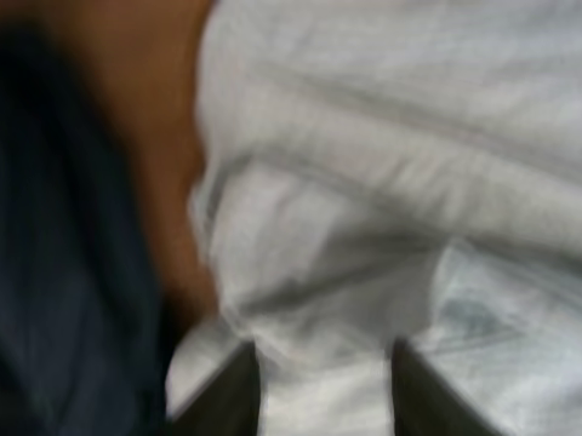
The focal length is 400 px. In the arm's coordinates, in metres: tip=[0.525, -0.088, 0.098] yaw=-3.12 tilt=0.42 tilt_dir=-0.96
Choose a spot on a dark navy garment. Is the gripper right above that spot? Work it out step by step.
Dark navy garment: pixel (53, 363)
Where the gripper would land: (370, 275)
Offset right in the picture ≈ -0.152 m
Offset up in the picture ≈ -0.050 m
Picture right, in the arm's axes = (cos(yaw), sin(yaw)) = (cos(-3.12), sin(-3.12)) = (-1.000, -0.022)
Picture up, in the arm's axes = (-sin(yaw), cos(yaw)) = (0.022, -1.000)
Move = offset right × picture right + offset up × picture up = -0.152 × (-1.000, -0.022) + (-0.050) × (0.022, -1.000) = (0.151, 0.053) m
Goal = tip + move = (0.525, -0.088) + (0.151, 0.053) = (0.676, -0.035) m
Distance to move = √(0.151² + 0.053²) = 0.160 m
Lined up (within 0.02 m)? 0.160 ≥ 0.02, so no
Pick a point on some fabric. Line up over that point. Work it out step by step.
Fabric: pixel (455, 195)
Where the gripper would land: (370, 275)
Offset right in the picture ≈ 0.035 m
Offset up in the picture ≈ 0.034 m
Picture right, in the arm's axes = (cos(yaw), sin(yaw)) = (cos(-3.12), sin(-3.12)) = (-1.000, -0.022)
Picture up, in the arm's axes = (-sin(yaw), cos(yaw)) = (0.022, -1.000)
Move = offset right × picture right + offset up × picture up = 0.035 × (-1.000, -0.022) + 0.034 × (0.022, -1.000) = (-0.034, -0.035) m
Goal = tip + move = (0.525, -0.088) + (-0.034, -0.035) = (0.491, -0.123) m
Distance to move = √((-0.034)² + (-0.035)²) = 0.049 m
Lined up to begin with (within 0.02 m)? 0.049 ≥ 0.02, so no
